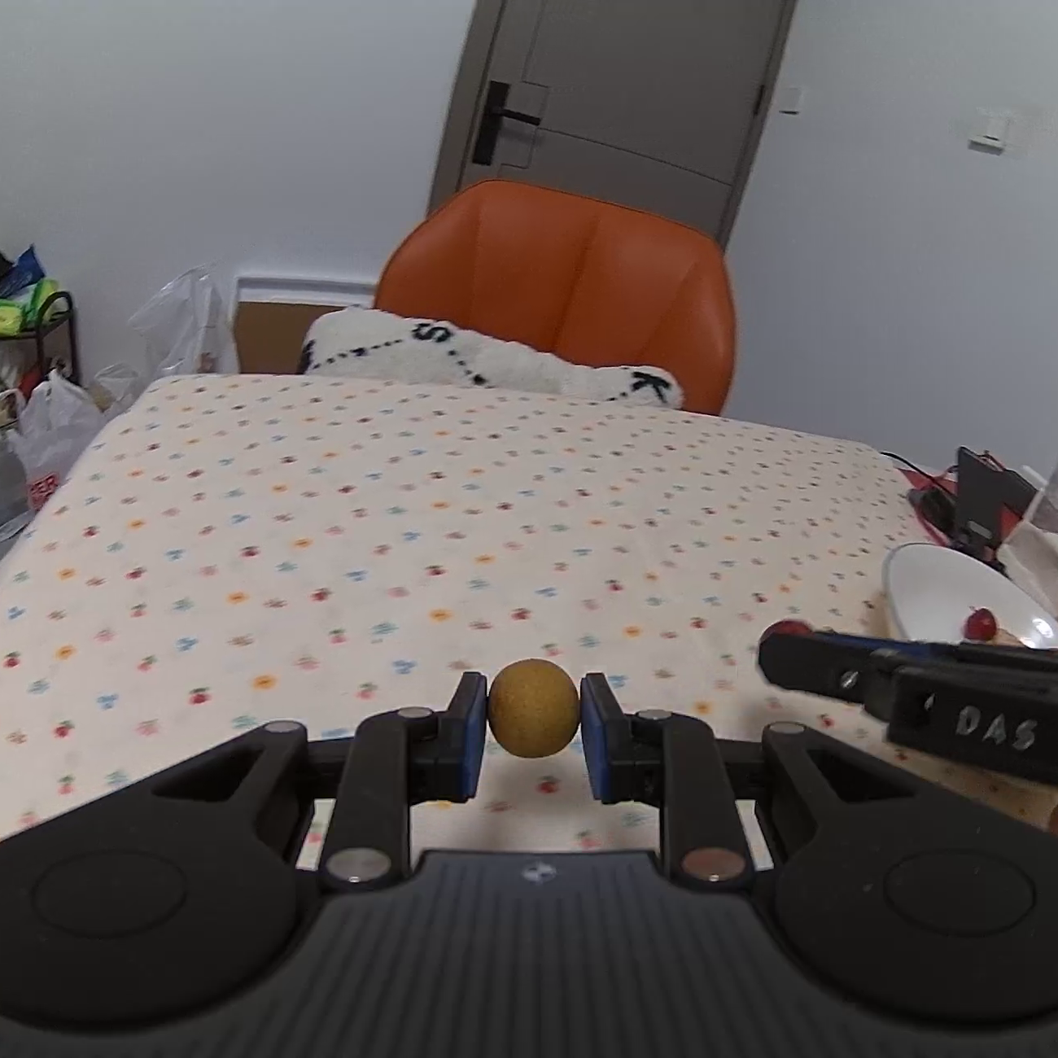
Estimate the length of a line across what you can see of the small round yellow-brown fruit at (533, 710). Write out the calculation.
True size ≈ 2.4 cm
Endpoints: (533, 658), (533, 758)
Size in the image = 758 - 658 = 100 px
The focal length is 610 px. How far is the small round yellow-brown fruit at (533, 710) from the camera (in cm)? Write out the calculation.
Distance = focal length · true size / size in the image = 610 · 2.4 / 100 = 14.6 cm
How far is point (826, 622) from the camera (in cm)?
31.3
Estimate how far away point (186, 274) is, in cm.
114.3
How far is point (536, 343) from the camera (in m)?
0.796
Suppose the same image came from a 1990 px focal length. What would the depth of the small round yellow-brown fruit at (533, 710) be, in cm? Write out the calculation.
Distance = focal length · true size / size in the image = 1990 · 2.4 / 100 = 47.8 cm
